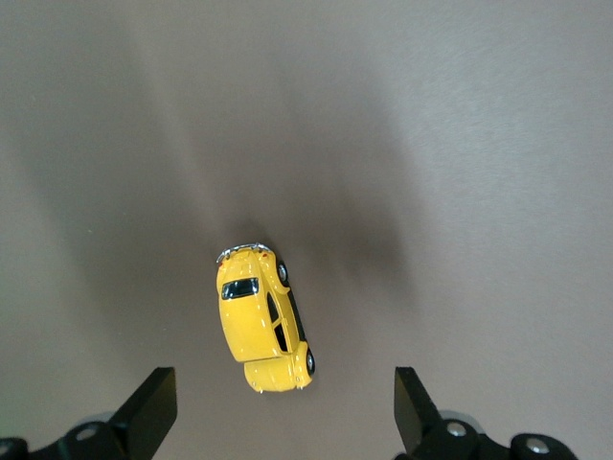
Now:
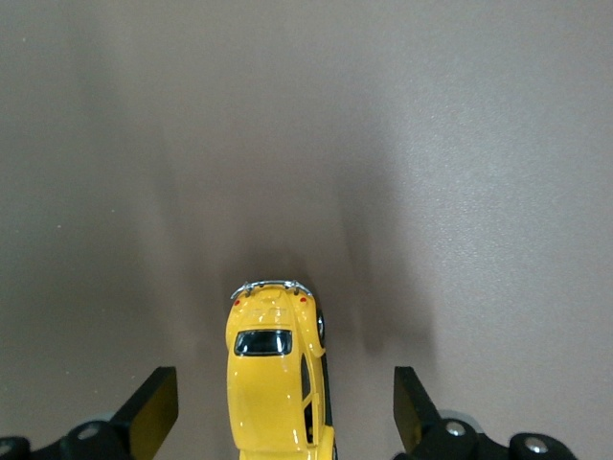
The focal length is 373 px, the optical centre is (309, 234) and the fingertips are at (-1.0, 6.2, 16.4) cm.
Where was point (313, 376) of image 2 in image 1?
[279, 306]
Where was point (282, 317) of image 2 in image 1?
[252, 269]
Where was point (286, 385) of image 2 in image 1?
[259, 314]
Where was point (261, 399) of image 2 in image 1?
[243, 326]
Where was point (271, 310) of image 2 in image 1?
[243, 265]
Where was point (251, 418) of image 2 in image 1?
[239, 339]
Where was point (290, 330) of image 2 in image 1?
[257, 277]
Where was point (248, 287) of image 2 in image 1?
[227, 252]
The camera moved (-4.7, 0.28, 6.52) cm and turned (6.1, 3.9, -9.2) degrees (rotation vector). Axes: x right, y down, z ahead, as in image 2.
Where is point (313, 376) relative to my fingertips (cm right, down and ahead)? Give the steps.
In image 1: (279, 306)
Lens distortion: small
Corrected for the turn = (279, 306) rotated by (-6.1, -3.9, 9.2) degrees = (237, 341)
Shift in x = 237 - 313 = -76 px
Pixels from centre = 237 - 309 = -72 px
Depth = (focal length * move right - pixels from centre * move ahead) / shift = (373 * (-4.7) - (-72) * 6.52) / (-76) = (-1753.1 - (-469.44)) / (-76) = -1283.66 / (-76) = 16.9 cm
Right of the camera = (x - centre x) * depth / focal length = (313 - 309) * 16.9 / 373 = 0.2 cm
Down from the camera = (y - centre y) * depth / focal length = (376 - 234) * 16.9 / 373 = 6.4 cm
Offset = (right, down, depth) - fingertips = (0.2, 6.4, 16.9) - (-1.0, 6.2, 16.4) = (1.2, 0.2, 0.5) cm
Between the fingers? yes
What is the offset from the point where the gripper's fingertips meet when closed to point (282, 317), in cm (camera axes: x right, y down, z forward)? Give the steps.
In image 1: (252, 269)
Lens distortion: small
Corrected for the turn = (252, 269) rotated by (-6.1, -3.9, 9.2) degrees = (216, 298)
Shift in x = 216 - 282 = -66 px
Pixels from centre = 216 - 309 = -93 px
Depth = (focal length * move right - pixels from centre * move ahead) / shift = (373 * (-4.7) - (-93) * 6.52) / (-66) = (-1753.1 - (-606.36)) / (-66) = -1146.74 / (-66) = 17.4 cm
Right of the camera = (x - centre x) * depth / focal length = (282 - 309) * 17.4 / 373 = -1.3 cm
Down from the camera = (y - centre y) * depth / focal length = (317 - 234) * 17.4 / 373 = 3.9 cm
Offset = (right, down, depth) - fingertips = (-1.3, 3.9, 17.4) - (-1.0, 6.2, 16.4) = (-0.3, -2.3, 1.0) cm
Between the fingers? no
